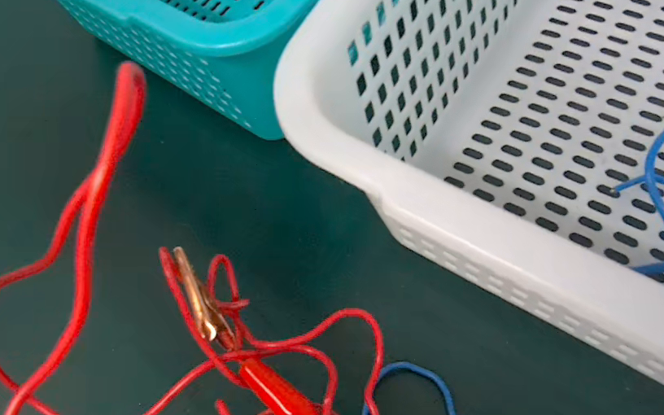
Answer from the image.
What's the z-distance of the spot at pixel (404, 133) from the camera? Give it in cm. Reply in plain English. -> Roughly 27.1 cm from the viewpoint.
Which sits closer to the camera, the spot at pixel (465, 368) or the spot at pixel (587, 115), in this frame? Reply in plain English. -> It looks like the spot at pixel (465, 368) is nearer.
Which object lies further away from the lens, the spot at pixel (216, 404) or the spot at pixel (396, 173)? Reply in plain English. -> Farther: the spot at pixel (216, 404)
